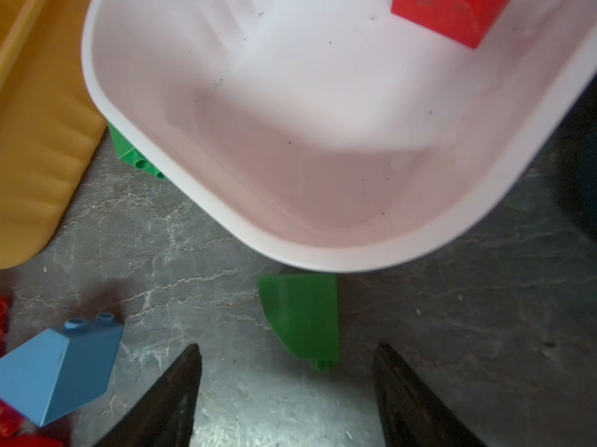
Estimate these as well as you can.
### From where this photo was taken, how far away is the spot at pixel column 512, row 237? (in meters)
0.115 meters

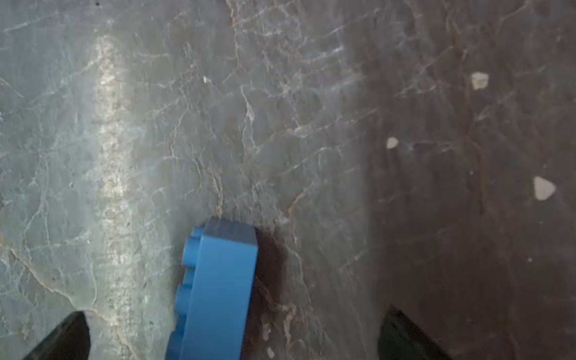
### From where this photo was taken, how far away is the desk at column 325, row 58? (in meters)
0.143 meters

